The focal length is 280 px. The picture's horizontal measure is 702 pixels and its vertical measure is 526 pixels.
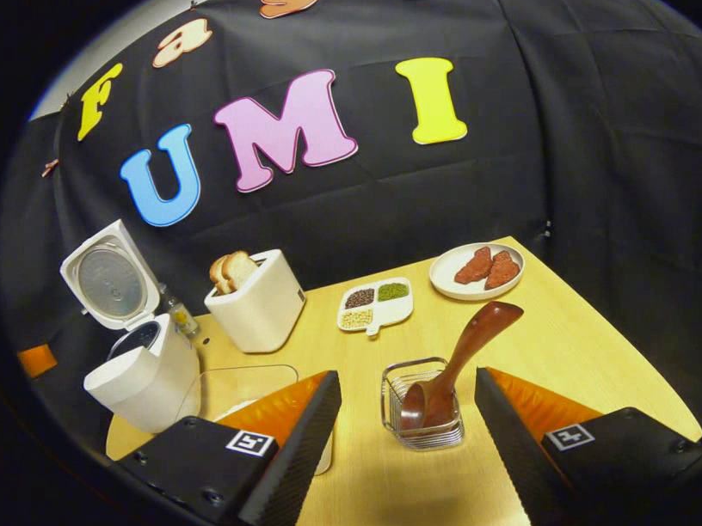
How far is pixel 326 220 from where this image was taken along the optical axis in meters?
0.764

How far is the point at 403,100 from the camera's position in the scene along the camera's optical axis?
62.5 centimetres

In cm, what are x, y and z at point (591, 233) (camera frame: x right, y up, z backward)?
(73.0, 10.0, -60.2)

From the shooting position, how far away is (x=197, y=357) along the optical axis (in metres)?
0.537

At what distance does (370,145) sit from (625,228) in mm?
776

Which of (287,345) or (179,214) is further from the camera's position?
(179,214)

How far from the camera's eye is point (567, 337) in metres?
0.301

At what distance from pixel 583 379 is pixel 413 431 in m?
0.237

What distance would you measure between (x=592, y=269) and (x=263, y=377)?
97.4 centimetres

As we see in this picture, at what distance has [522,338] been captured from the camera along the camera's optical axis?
34.4cm

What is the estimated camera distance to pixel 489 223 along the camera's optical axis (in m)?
0.781

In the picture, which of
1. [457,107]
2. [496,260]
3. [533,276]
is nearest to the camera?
[533,276]

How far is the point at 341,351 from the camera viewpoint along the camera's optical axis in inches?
18.91

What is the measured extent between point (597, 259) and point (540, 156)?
432 millimetres

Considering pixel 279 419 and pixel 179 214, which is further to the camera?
pixel 179 214

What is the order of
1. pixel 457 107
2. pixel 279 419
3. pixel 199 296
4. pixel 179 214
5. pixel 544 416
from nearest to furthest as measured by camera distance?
1. pixel 544 416
2. pixel 279 419
3. pixel 457 107
4. pixel 179 214
5. pixel 199 296

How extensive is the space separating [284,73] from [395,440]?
0.932 metres

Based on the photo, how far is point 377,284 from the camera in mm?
635

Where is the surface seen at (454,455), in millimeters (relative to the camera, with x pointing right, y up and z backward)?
(102, -252, -224)

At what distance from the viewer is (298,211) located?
0.751m

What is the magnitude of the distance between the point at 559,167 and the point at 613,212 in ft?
0.827

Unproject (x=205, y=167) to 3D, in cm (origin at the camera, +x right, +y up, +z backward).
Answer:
(-44.2, 30.4, -68.0)

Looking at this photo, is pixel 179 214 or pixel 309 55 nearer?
pixel 309 55
